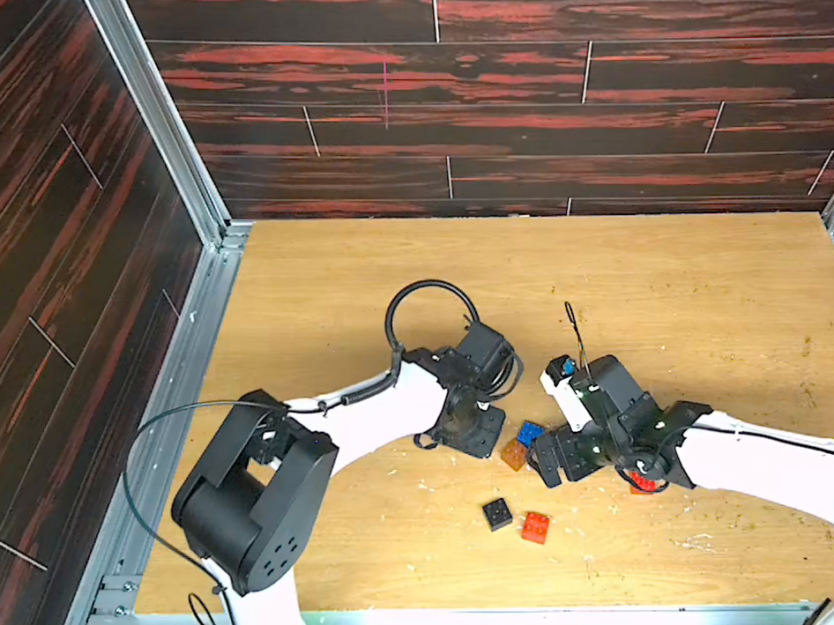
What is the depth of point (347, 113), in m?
1.054
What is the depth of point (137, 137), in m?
1.017
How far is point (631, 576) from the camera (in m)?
0.839
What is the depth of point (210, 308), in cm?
113.6
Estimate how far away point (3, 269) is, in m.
0.731
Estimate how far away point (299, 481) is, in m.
0.474
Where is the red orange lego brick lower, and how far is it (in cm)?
(535, 528), 85.7 cm
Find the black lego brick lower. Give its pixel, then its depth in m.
(495, 512), 0.871 m
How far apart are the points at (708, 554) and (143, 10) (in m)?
1.087
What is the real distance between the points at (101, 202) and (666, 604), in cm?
94.1
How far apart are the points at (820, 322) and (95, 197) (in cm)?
113.7
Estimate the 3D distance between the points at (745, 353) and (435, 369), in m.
0.601
